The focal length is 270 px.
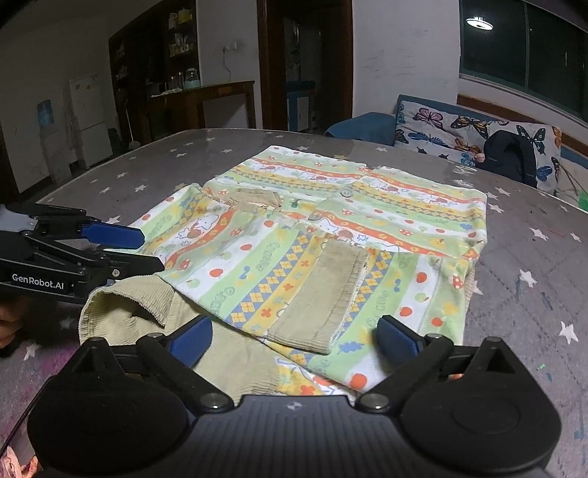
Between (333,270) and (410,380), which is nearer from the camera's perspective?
(410,380)

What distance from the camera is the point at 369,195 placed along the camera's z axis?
0.302 meters

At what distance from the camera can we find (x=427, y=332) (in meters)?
0.140

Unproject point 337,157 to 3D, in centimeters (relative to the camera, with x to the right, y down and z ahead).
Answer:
(6.8, -15.6, 41.4)

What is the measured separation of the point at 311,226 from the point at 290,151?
0.726 ft

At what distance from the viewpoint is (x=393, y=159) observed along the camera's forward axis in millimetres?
415

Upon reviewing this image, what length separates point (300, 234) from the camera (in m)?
0.219

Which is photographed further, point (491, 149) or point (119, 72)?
point (119, 72)

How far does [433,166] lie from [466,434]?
44.5 cm

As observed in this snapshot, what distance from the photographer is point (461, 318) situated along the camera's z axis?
0.140 meters

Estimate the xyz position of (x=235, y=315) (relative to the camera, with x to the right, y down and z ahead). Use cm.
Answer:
(-3.4, 3.5, 15.2)

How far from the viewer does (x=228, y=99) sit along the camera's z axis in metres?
2.273

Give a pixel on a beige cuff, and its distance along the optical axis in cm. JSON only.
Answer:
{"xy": [319, 294], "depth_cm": 17.2}

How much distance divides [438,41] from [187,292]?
204.2cm

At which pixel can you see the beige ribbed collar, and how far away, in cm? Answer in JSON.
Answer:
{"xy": [124, 305], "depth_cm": 13.7}

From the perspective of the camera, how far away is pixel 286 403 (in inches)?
2.21

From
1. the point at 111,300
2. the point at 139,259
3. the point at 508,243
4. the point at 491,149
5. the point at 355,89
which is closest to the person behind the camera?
the point at 111,300

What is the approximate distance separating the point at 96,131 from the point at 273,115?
2.733m

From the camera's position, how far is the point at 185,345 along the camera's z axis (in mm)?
103
